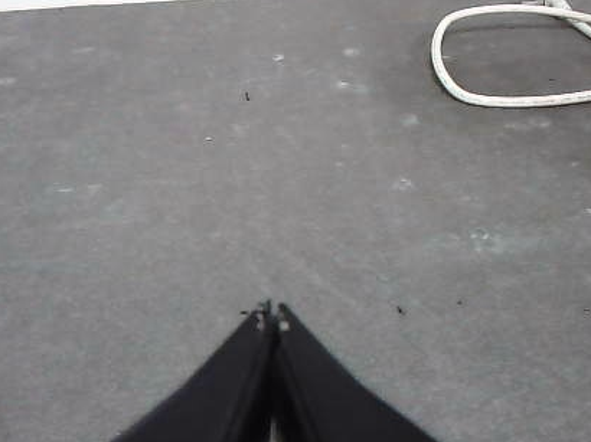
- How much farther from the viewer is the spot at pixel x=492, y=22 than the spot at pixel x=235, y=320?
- 12.4 in
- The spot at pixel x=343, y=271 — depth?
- 13.1 in
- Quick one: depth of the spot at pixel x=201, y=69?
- 22.1 in
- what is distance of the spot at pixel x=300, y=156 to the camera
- 16.9 in
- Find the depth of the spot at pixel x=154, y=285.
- 13.0 in
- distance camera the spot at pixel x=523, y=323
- 11.8 in
